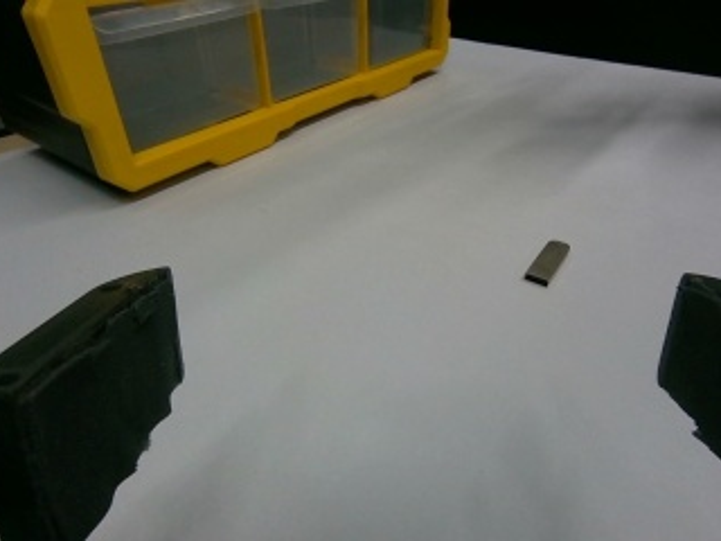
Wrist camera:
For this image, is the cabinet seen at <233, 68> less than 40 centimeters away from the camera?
yep
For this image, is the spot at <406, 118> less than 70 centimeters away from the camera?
yep
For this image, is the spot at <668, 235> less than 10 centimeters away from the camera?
nope
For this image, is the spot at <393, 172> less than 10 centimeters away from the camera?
nope
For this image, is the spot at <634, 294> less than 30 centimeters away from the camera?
yep
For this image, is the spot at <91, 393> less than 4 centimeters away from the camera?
nope
